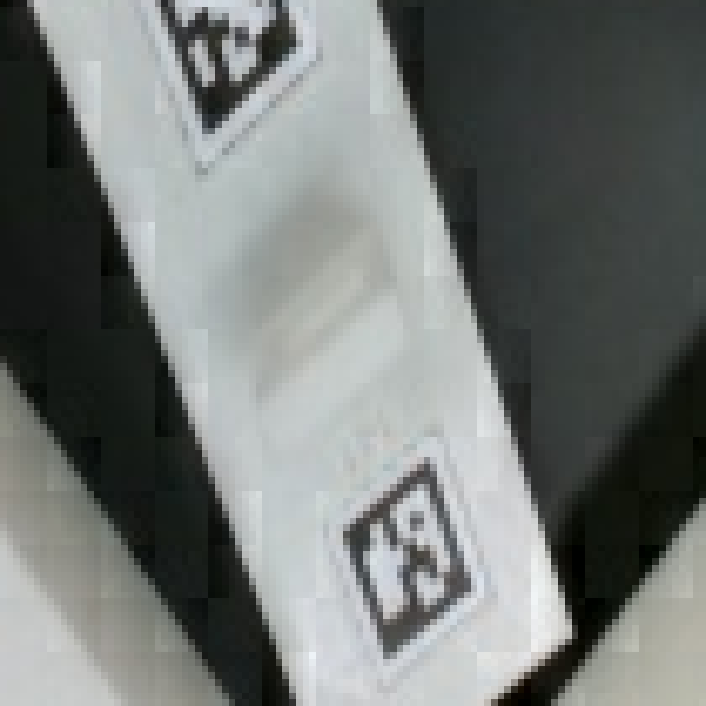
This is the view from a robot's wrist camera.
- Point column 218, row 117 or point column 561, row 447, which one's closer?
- Point column 218, row 117.
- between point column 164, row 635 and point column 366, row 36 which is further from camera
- Point column 164, row 635.
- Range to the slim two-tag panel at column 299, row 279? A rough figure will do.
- 200 mm.
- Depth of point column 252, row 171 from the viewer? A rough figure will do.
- 193 mm.
